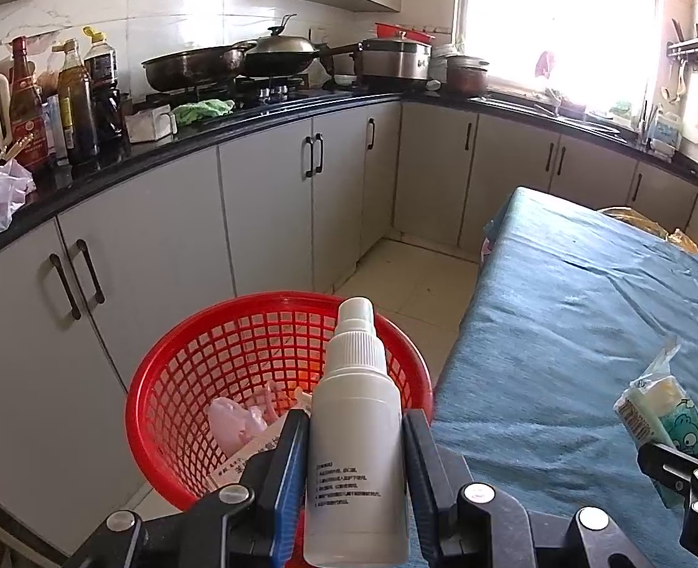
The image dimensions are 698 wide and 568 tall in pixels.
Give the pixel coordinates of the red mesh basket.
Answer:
(235, 356)

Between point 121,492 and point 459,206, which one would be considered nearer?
point 121,492

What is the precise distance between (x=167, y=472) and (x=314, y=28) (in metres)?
2.09

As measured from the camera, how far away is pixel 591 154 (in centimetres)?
132.4

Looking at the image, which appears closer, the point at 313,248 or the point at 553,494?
the point at 553,494

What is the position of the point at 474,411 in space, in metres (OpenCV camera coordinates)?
(0.081, 0.081, 0.227)

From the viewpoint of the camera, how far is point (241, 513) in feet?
0.23

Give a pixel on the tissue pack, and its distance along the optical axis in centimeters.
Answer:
(671, 412), 14.5 centimeters

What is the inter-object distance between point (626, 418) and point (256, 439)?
0.25 meters

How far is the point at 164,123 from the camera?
654mm

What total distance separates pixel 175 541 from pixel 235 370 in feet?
0.87

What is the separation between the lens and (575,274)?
39.2 cm

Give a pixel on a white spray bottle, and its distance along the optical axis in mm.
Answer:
[357, 468], 93 mm

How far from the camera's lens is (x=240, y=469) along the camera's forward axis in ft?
0.79

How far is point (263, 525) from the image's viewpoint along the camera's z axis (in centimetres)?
6.9

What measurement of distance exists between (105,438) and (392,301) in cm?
116.4

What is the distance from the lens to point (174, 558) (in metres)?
0.06

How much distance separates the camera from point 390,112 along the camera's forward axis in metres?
1.53

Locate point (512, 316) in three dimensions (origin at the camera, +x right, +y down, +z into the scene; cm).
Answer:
(14.2, 2.6, 31.2)

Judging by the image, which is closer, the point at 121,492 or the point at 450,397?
the point at 450,397
